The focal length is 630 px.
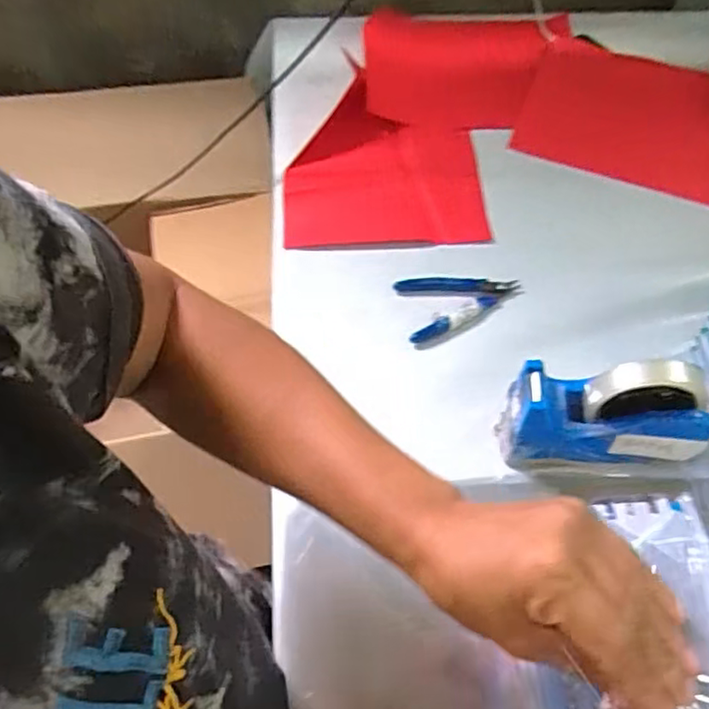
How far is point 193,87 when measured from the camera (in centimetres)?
92.2

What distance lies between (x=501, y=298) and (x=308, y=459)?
0.359 m

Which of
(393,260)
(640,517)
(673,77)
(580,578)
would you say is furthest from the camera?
(673,77)

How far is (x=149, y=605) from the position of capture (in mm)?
240

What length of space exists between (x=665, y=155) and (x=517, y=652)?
673mm

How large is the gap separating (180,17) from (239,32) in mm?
80

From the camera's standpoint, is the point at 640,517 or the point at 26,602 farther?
the point at 640,517

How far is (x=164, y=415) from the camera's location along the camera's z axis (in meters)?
0.371

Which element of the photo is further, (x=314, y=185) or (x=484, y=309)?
(x=314, y=185)

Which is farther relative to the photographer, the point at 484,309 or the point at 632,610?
the point at 484,309

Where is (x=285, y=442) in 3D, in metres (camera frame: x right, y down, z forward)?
(-0.032, 0.045, 0.316)

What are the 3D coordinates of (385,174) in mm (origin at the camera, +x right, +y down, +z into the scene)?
(39, -187, 707)

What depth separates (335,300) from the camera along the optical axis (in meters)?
0.627

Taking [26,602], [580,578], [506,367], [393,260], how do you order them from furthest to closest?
[393,260] > [506,367] > [580,578] > [26,602]

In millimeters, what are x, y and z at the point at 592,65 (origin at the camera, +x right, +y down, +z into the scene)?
(284, -336, 758)

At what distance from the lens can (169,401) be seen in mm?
363

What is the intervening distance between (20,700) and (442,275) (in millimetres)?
514

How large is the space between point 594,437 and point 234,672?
32.1cm

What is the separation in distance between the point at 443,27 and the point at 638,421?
2.090 ft

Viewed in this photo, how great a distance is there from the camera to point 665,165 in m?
0.727

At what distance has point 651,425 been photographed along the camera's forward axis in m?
0.455

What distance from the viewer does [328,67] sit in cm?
80.0

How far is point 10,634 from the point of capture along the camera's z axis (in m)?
0.189
